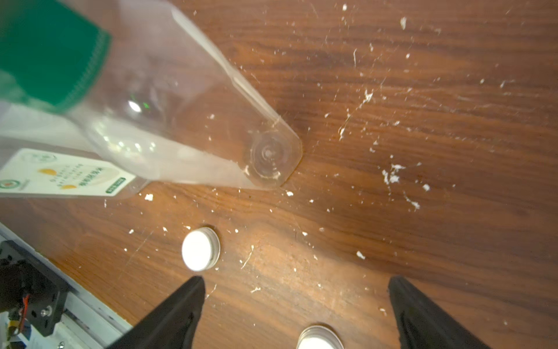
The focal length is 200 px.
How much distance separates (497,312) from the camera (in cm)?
13.7

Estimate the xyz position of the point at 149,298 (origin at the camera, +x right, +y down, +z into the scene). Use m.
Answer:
(-0.167, 0.136, 0.233)

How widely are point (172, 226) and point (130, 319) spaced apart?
0.119m

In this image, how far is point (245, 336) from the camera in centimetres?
19.0

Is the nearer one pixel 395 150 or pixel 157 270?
pixel 395 150

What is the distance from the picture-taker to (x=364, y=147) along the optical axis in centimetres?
17.7

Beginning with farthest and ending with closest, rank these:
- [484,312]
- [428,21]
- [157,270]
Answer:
[157,270], [428,21], [484,312]

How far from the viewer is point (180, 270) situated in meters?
0.223

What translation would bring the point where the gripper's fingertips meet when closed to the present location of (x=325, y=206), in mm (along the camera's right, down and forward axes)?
(34, -24, 86)

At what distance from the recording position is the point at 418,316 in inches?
2.93

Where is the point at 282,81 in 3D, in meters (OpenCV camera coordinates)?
(-0.007, -0.095, 0.212)

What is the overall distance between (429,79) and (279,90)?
0.452 feet

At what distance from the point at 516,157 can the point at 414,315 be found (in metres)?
0.150

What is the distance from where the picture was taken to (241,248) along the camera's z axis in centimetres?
20.3

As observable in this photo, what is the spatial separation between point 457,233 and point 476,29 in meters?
0.158

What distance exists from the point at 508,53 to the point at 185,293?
0.264 metres

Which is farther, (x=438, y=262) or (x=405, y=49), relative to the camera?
(x=405, y=49)

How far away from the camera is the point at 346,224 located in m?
0.174

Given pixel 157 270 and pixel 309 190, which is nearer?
pixel 309 190

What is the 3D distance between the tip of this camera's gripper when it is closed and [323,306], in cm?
10.1

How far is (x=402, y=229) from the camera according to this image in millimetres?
161

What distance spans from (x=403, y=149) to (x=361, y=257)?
9.3 centimetres

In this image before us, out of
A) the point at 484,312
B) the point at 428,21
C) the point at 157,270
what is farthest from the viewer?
the point at 157,270

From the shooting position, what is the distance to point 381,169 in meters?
0.171

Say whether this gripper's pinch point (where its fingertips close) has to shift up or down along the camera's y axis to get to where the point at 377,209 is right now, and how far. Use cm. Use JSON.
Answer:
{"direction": "up", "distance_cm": 2.4}

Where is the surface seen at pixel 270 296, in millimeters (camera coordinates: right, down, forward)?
(-17, 108, 188)

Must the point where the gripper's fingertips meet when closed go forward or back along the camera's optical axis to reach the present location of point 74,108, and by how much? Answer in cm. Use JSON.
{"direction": "back", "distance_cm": 3.4}
